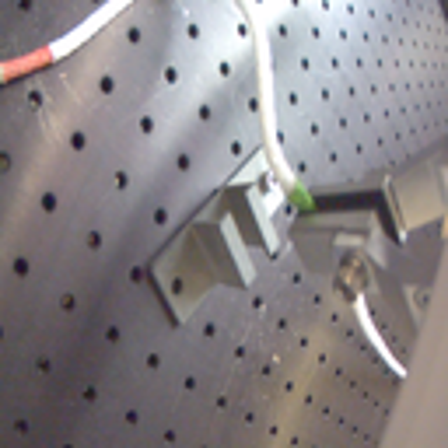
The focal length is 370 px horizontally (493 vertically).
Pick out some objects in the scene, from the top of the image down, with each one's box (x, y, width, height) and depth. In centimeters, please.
1. white cable: [49, 0, 84, 63], 14.8 cm
2. gray metal bracket: [150, 150, 134, 172], 18.4 cm

